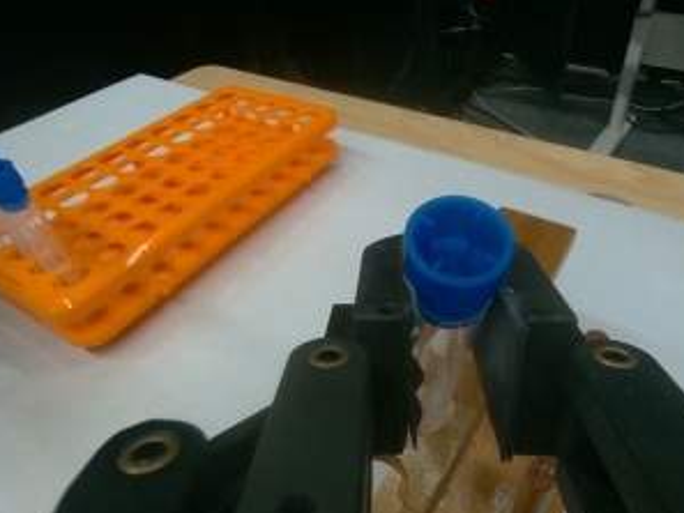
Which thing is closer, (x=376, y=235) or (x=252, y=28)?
(x=376, y=235)

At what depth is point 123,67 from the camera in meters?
1.334

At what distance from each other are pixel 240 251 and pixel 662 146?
160.3 cm

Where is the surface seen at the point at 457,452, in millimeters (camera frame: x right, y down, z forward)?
(32, 54, 137)

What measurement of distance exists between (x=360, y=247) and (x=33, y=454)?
8.15 inches

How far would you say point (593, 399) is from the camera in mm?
60

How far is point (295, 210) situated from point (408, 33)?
126.2 cm

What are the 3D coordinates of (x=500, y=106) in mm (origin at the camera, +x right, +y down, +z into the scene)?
(596, -561, 1817)

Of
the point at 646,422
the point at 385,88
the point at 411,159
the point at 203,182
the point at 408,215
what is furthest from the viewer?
the point at 385,88

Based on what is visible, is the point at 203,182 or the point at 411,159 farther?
the point at 411,159

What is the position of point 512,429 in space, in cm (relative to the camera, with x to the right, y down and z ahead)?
(2.6, 2.6, 7.4)

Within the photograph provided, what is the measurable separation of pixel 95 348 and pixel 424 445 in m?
0.229

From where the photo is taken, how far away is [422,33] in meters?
1.480

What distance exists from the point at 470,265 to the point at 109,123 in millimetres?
533

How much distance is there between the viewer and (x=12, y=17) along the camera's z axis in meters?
1.076

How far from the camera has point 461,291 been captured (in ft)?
0.252

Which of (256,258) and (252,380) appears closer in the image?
(252,380)

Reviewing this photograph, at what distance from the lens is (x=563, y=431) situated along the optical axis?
71 millimetres

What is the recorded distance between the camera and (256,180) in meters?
0.341

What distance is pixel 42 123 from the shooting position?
54.7 centimetres

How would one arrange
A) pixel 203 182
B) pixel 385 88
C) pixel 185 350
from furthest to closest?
pixel 385 88
pixel 203 182
pixel 185 350

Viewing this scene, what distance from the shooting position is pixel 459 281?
0.250 feet
